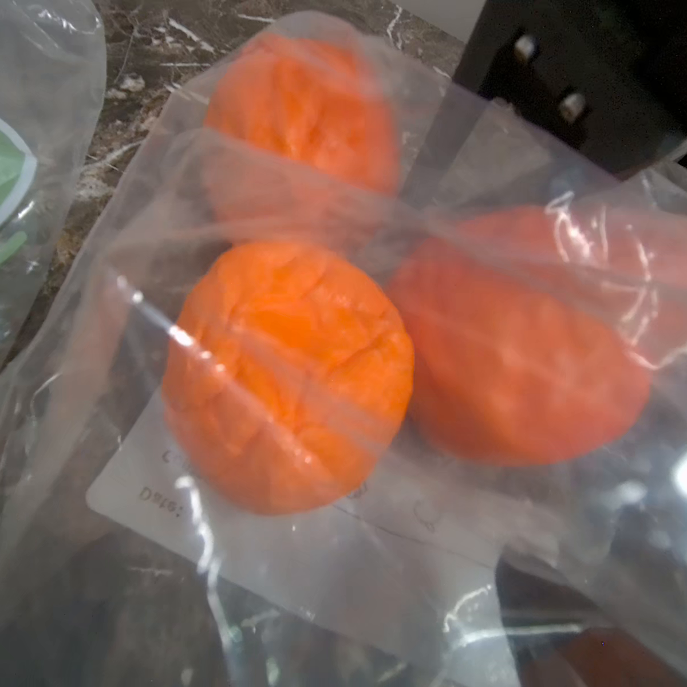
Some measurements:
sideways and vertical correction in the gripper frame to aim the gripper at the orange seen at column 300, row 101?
Left: 0.2 centimetres and up: 9.7 centimetres.
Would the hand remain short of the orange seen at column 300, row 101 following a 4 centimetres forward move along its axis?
Yes.
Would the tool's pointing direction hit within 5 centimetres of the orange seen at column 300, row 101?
No.
